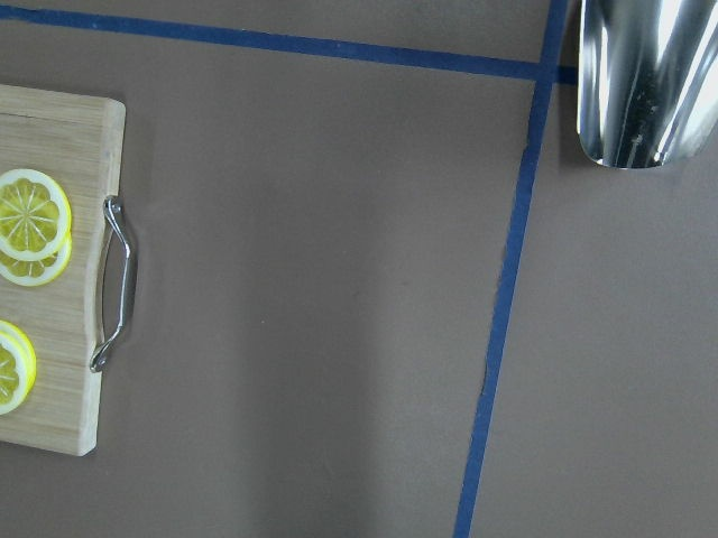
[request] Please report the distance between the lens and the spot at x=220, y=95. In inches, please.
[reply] 13.0 in
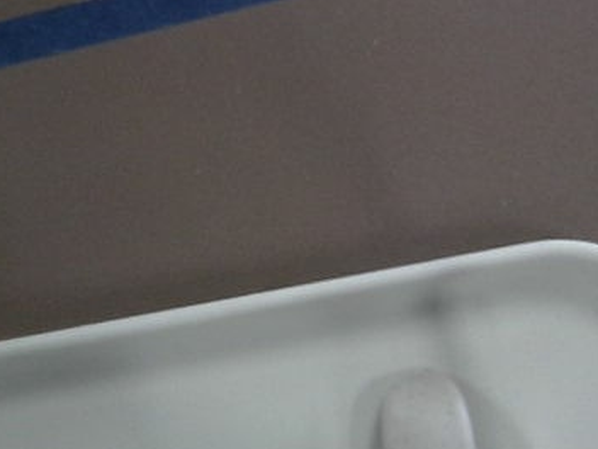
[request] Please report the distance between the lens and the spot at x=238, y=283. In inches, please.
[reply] 6.7 in
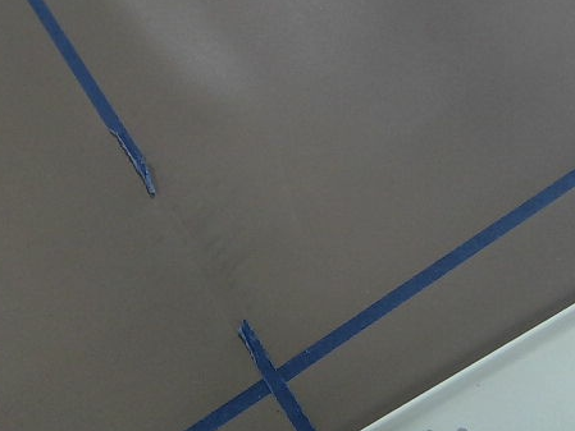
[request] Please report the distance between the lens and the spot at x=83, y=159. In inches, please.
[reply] 16.5 in
